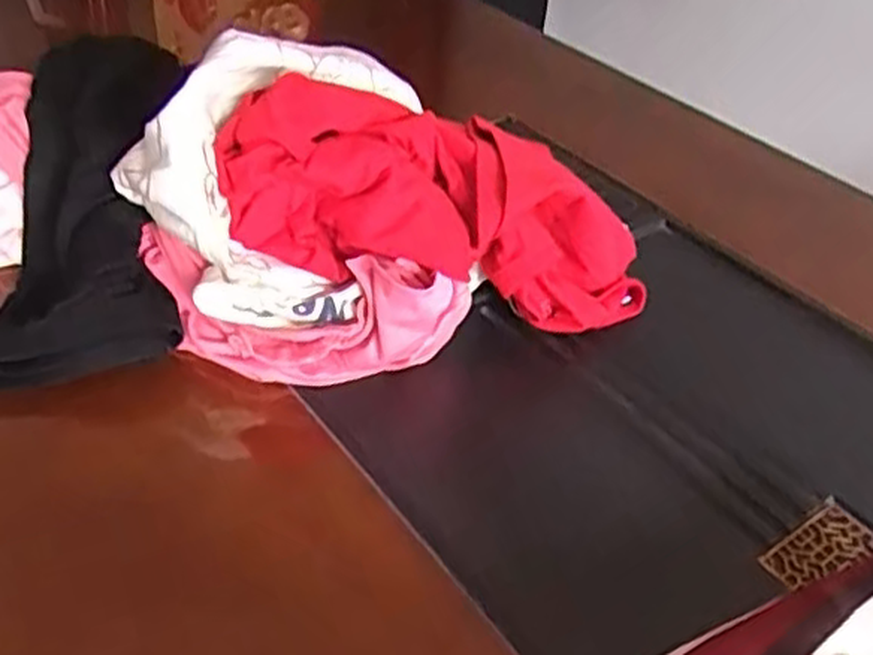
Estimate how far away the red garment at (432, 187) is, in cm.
54.7
